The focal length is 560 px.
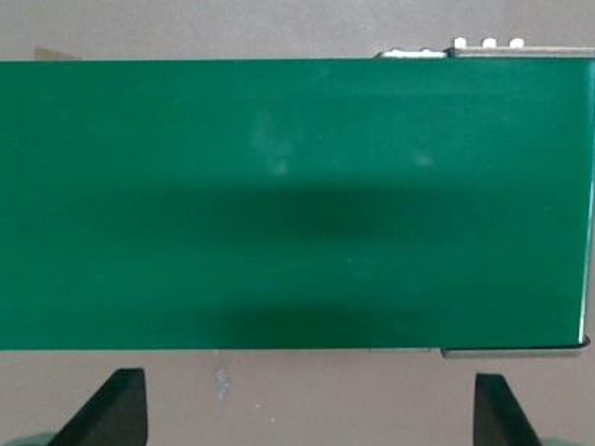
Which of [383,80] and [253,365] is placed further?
[253,365]

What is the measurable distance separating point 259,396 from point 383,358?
0.286ft

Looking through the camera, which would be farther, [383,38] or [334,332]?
[383,38]

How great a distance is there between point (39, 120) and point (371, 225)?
0.17 metres

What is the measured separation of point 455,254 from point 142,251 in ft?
0.52

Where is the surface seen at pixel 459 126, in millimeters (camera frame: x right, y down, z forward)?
(79, -47, 264)

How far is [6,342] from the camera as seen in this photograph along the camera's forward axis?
30.7 centimetres

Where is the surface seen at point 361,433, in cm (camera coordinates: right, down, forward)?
(4.4, 14.3, 38.8)

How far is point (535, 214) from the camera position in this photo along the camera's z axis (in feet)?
0.90

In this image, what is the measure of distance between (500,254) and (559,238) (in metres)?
0.03

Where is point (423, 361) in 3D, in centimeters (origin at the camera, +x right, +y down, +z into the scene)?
(8.4, 9.2, 37.1)

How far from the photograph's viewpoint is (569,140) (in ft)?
0.86

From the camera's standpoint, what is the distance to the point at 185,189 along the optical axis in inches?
11.08

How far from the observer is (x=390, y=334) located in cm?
29.1

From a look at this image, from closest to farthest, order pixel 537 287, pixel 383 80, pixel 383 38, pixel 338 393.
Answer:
pixel 383 80 → pixel 537 287 → pixel 383 38 → pixel 338 393

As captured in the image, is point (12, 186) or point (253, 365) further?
point (253, 365)

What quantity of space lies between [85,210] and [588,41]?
0.977ft

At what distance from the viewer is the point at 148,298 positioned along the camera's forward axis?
296mm

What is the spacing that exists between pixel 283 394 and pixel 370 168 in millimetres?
187

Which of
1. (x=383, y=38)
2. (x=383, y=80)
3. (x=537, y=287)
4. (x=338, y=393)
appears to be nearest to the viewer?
(x=383, y=80)

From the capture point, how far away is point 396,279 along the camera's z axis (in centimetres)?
28.4

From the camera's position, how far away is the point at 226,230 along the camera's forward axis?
285mm

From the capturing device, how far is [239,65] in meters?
0.27
